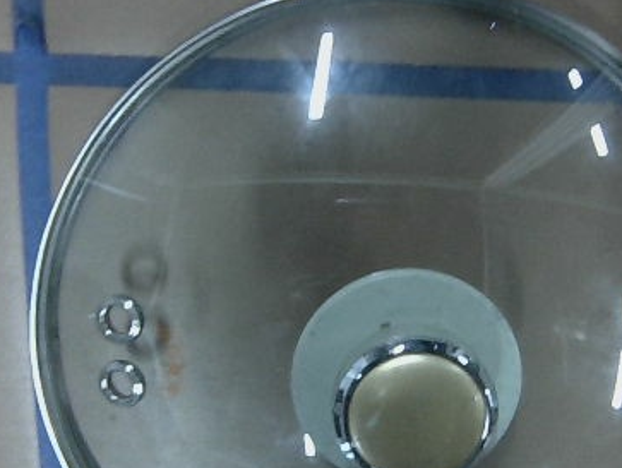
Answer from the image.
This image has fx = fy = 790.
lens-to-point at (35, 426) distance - 27.9cm.
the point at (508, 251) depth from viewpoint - 26.3cm.
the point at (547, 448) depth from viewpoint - 27.8cm.
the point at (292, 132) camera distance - 25.6cm.
